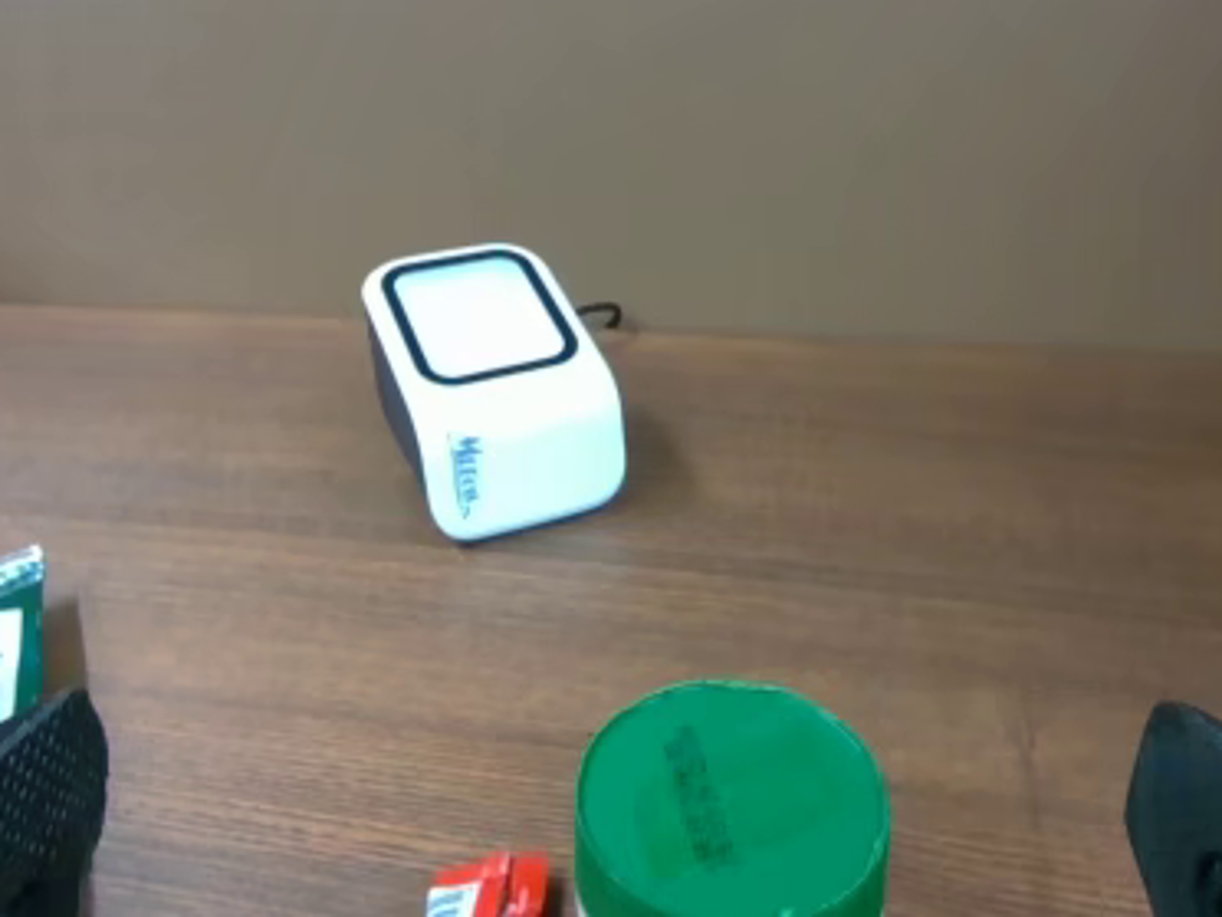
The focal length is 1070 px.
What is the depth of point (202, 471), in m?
0.504
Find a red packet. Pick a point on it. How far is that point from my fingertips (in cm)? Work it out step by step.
Where the fingertips would meet: at (614, 754), depth ≈ 9.5 cm
Red packet: at (484, 905), depth ≈ 28.0 cm
Forward = object depth − fingertip depth = 28.0 − 9.5 = 18.5 cm
Right of the fingertips ≈ -3.5 cm
Down from the fingertips ≈ 10.9 cm
Distance = √(forward² + right² + down²) = √(18.5² + (-3.5)² + 10.9²) = 21.8 cm
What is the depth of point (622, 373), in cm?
59.4
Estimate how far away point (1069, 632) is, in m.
0.390
